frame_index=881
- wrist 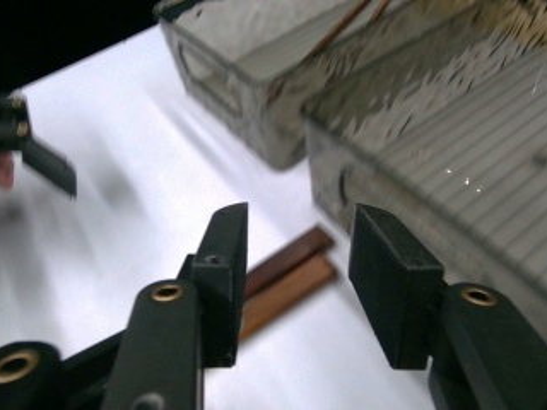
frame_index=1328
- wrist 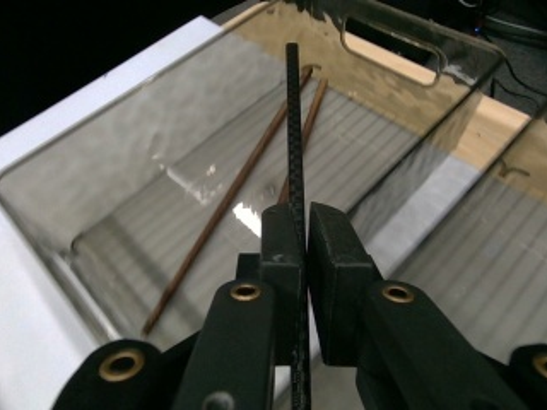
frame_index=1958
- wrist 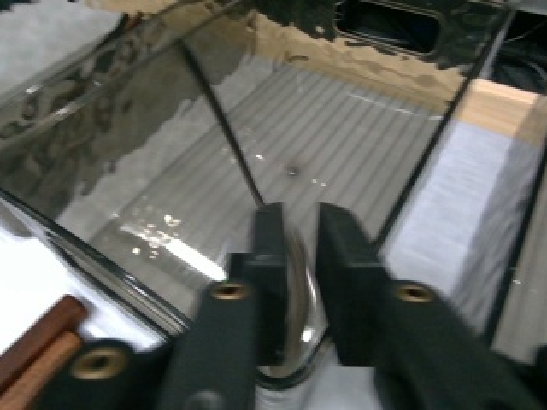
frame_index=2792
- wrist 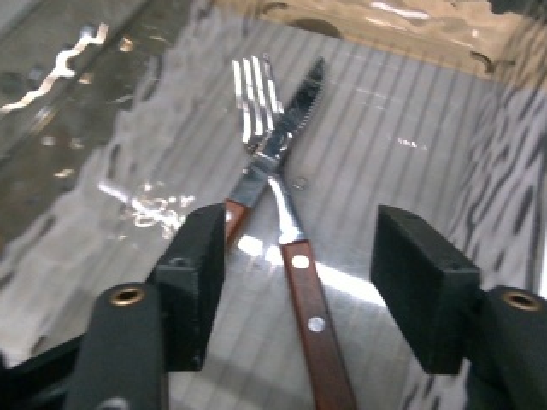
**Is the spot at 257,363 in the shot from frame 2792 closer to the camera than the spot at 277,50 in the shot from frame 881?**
Yes.

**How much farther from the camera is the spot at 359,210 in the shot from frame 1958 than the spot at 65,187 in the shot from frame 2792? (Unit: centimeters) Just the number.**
3.3

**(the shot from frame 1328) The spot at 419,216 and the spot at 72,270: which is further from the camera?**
spot at 419,216

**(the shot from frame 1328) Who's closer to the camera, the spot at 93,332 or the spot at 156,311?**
spot at 93,332

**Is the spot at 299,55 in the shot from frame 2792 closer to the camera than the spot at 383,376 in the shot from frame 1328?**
No.

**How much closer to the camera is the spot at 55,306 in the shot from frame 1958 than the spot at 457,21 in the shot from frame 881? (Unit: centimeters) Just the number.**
4.5

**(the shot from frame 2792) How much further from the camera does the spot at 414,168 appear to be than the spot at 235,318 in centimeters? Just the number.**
3.4

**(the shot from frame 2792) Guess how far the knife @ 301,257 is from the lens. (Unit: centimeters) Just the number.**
16.9

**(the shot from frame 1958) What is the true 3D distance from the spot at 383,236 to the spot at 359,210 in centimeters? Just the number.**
11.1

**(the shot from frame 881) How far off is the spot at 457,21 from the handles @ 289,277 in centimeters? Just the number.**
18.3

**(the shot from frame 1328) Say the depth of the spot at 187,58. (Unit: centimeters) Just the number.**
24.1

